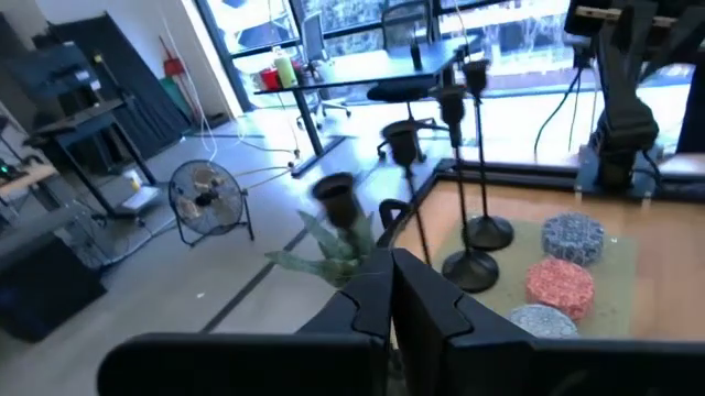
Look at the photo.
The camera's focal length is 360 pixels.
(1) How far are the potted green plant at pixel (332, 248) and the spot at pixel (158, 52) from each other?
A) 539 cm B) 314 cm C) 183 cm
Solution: A
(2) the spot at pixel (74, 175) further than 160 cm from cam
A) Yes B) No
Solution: A
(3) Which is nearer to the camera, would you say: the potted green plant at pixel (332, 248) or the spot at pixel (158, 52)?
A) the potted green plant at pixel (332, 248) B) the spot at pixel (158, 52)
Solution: A
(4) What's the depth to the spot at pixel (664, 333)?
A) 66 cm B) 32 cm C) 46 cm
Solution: C
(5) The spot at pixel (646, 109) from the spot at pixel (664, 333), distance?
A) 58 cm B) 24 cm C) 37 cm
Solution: C
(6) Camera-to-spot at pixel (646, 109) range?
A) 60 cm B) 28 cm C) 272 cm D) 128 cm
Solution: A
